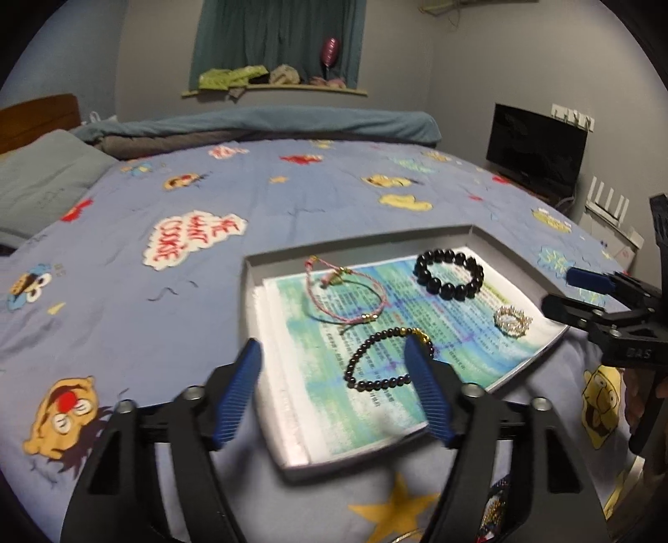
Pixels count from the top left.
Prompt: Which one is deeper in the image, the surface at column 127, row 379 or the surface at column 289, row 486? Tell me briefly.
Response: The surface at column 127, row 379, I'd say.

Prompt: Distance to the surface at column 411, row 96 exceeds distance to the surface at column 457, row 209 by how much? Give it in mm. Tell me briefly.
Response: Looks like 1554 mm.

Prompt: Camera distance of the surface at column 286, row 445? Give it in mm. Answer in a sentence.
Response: The surface at column 286, row 445 sits about 125 mm away.

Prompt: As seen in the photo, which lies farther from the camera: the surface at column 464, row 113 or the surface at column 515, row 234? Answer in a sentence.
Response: The surface at column 464, row 113 is more distant.

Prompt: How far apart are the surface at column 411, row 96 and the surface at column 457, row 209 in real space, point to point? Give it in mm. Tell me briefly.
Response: roughly 2319 mm

